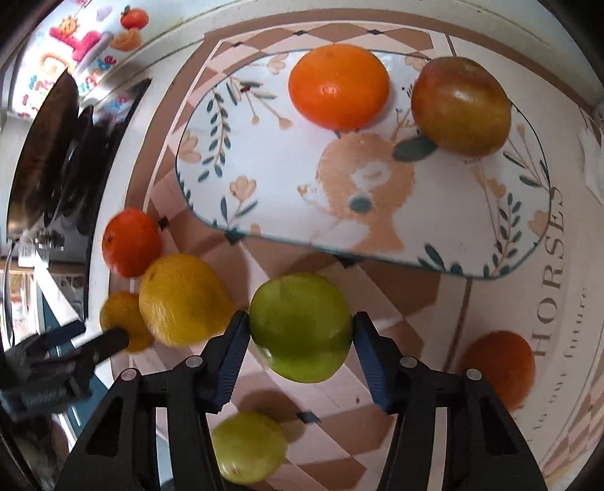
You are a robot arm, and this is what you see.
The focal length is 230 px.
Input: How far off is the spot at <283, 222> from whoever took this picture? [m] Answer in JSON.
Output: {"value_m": 0.137}
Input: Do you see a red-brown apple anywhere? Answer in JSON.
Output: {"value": true}
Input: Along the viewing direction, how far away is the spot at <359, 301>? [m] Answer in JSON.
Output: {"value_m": 0.140}
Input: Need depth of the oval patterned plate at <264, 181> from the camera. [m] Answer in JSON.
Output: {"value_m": 0.154}
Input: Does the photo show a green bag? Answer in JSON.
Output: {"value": false}
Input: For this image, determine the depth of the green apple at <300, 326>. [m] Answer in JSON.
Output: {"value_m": 0.098}
